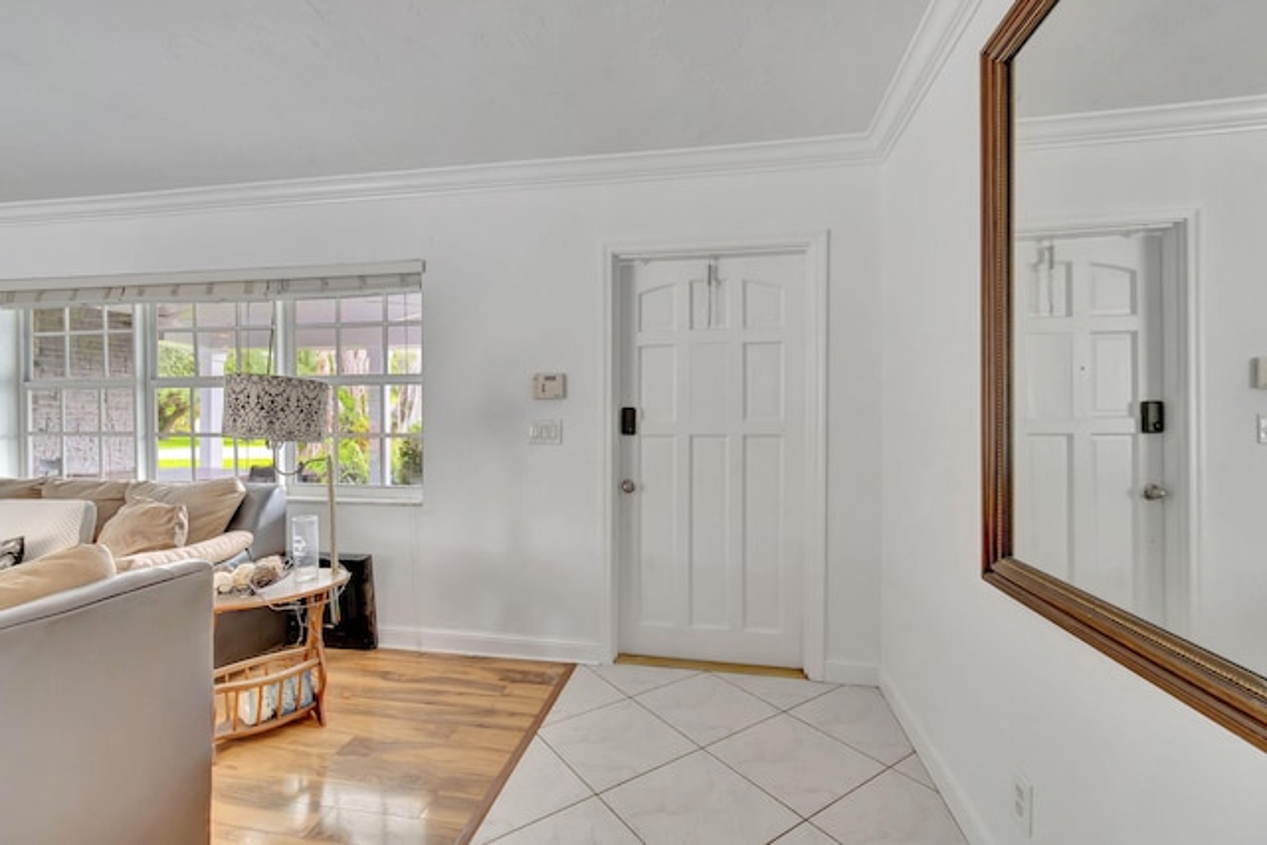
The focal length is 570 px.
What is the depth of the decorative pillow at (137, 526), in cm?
223.8
